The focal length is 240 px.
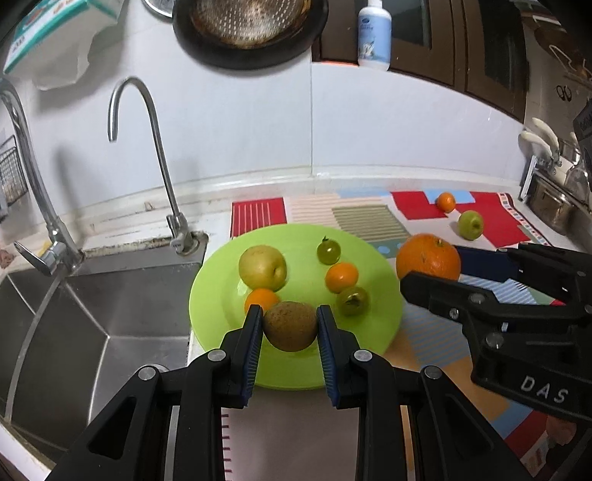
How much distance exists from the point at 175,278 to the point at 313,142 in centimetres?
31.4

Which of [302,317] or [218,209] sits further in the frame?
[218,209]

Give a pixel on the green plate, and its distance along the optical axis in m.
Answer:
[380, 325], 0.197 m

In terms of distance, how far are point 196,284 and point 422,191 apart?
0.450m

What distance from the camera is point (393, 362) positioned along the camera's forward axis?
0.584ft

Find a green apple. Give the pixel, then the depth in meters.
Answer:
[470,225], 0.308 meters

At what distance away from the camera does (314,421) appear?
0.453 ft

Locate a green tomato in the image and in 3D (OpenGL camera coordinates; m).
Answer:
(353, 301), at (0.054, -0.055, -0.208)

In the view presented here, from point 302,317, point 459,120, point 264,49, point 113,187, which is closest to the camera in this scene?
point 302,317

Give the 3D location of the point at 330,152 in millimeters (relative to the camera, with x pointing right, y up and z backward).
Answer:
(60, 155, -392)

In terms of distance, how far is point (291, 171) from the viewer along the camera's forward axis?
1.318 ft

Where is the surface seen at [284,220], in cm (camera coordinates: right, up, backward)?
(-1.7, 3.0, -36.6)

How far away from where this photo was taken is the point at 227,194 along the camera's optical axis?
1.282ft

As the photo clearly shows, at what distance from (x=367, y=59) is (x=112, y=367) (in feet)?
2.565

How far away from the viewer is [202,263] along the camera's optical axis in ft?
1.052

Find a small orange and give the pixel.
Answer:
[262,300]

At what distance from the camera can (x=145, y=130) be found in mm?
304

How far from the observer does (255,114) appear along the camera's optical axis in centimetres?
33.3

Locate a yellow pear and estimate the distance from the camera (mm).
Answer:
(262,267), 222 mm

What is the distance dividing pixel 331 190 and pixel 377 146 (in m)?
0.125

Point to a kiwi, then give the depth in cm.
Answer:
[290, 325], 10.2 cm

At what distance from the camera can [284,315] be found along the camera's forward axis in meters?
0.105

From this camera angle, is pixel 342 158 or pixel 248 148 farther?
pixel 342 158
